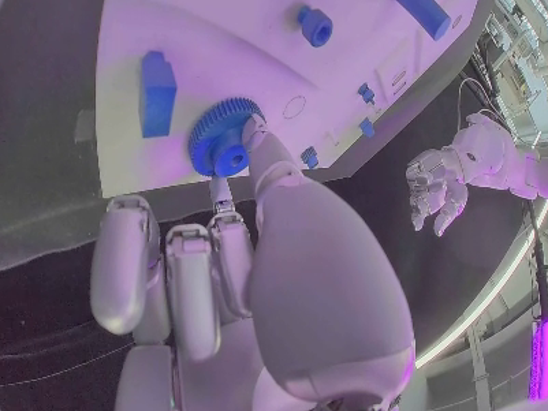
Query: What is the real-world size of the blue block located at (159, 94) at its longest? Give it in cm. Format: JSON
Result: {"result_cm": 3.1}
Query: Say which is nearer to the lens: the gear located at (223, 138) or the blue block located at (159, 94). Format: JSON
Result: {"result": "blue block"}
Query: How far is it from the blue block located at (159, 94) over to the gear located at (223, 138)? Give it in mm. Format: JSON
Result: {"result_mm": 61}
